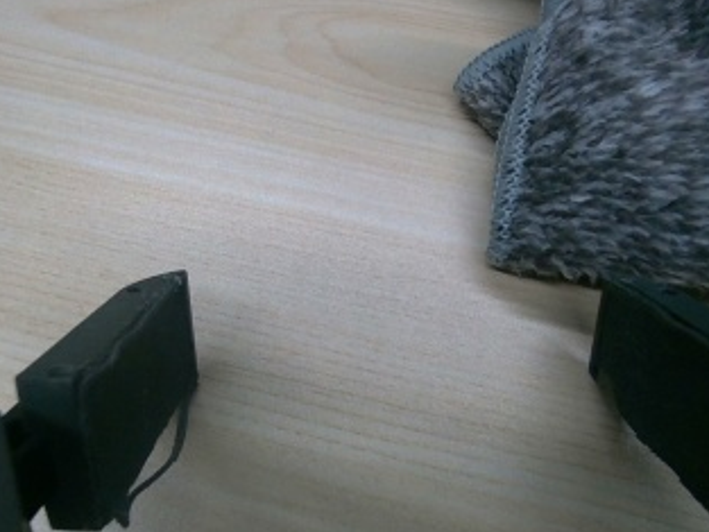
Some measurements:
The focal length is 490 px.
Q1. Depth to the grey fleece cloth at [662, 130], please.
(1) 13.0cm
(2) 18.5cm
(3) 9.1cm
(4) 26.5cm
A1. (3) 9.1cm

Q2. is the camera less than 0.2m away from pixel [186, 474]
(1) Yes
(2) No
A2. (1) Yes

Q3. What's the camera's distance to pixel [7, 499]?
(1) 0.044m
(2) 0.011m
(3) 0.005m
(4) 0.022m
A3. (1) 0.044m

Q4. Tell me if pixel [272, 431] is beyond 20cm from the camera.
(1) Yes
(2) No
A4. (2) No

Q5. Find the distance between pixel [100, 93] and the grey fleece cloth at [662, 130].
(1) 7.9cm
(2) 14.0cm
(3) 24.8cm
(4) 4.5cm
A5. (2) 14.0cm

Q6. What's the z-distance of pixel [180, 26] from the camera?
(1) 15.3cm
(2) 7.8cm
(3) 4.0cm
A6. (1) 15.3cm

